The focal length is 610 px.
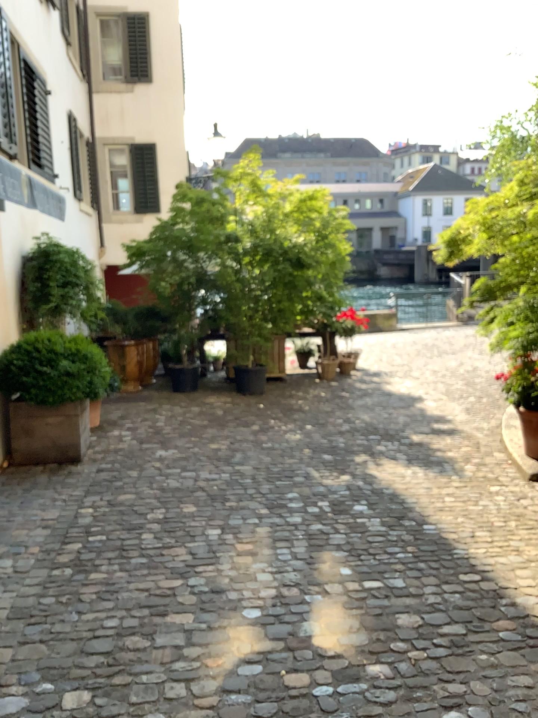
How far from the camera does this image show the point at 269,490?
4.47m

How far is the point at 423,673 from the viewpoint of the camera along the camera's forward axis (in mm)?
2330

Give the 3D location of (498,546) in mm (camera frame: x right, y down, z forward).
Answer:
(1318, 1095, 3492)

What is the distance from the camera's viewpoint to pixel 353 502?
13.9 feet

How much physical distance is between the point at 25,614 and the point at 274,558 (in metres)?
1.28

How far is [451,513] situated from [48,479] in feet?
9.86

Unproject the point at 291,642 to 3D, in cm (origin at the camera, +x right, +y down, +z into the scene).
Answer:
(9, 119, 253)

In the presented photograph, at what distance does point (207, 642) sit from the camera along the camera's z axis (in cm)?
254

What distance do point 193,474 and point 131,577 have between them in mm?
1783

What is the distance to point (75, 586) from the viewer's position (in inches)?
119

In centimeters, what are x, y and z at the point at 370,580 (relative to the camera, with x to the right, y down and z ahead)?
(51, 113, 307)

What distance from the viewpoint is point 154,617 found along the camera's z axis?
2.73 metres

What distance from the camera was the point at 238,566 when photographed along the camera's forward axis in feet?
10.6

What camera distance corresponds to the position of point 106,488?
4.50 meters

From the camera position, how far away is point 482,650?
8.13 feet
